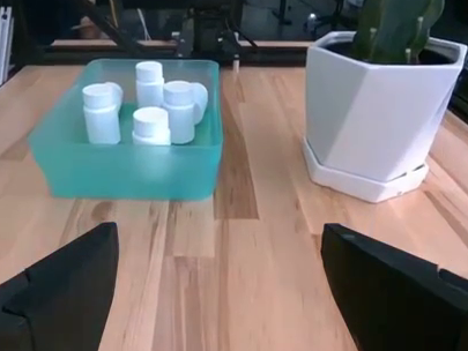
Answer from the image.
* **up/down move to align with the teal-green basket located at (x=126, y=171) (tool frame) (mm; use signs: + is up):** -70
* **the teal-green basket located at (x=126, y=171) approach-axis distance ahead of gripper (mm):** 242
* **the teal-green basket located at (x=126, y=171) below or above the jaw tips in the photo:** above
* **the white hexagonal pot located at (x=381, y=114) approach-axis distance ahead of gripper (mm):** 229
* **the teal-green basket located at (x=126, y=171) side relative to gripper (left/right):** left
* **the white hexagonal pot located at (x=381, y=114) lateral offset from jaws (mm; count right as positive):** 156
